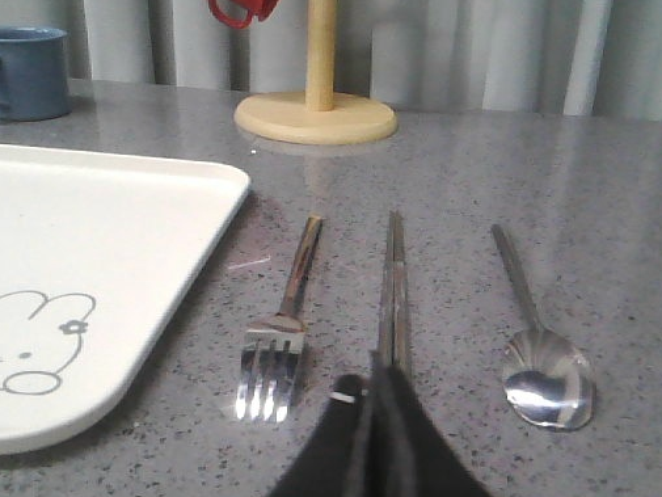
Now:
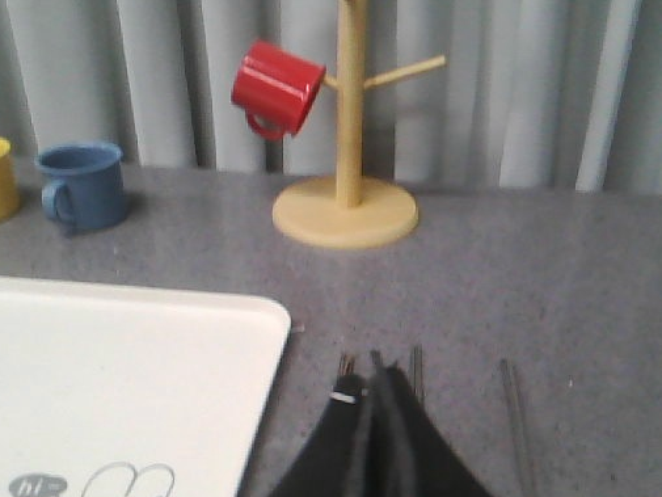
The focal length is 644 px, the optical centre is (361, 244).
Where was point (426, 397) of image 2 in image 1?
[407, 252]
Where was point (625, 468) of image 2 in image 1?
[644, 310]
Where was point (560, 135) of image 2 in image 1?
[547, 54]
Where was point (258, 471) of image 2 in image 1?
[203, 303]
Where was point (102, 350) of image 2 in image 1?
[22, 203]
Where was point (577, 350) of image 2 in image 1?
[577, 221]
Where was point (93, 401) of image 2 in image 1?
[3, 241]
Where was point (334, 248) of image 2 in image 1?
[303, 142]
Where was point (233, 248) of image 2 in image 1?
[189, 138]
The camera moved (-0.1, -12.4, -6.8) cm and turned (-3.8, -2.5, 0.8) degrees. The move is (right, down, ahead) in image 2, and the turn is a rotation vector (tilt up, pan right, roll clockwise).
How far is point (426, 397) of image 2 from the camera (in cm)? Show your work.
Same point in image 1: (407, 252)
Lens distortion: small
Corrected for the turn = (407, 252) rotated by (3.8, 2.5, -0.8) degrees = (435, 208)
Disparity in y = 208 − 397 = -189 px
Pixels from centre = 208 − 244 = -36 px
Depth = (focal length × move down − pixels from centre × move ahead) ÷ disparity = (644 × (-12.4) − (-36) × (-6.8)) ÷ (-189) = (-7985.6 − 244.8) ÷ (-189) = -8230.4 ÷ (-189) = 43.5 cm
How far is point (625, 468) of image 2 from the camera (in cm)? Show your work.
Same point in image 1: (644, 310)
Lens distortion: small
Corrected for the turn = (644, 310) rotated by (3.8, 2.5, -0.8) degrees = (677, 264)
Disparity in y = 264 − 468 = -204 px
Pixels from centre = 264 − 244 = 20 px
Depth = (focal length × move down − pixels from centre × move ahead) ÷ disparity = (644 × (-12.4) − 20 × (-6.8)) ÷ (-204) = (-7985.6 − (-136)) ÷ (-204) = -7849.6 ÷ (-204) = 38.5 cm
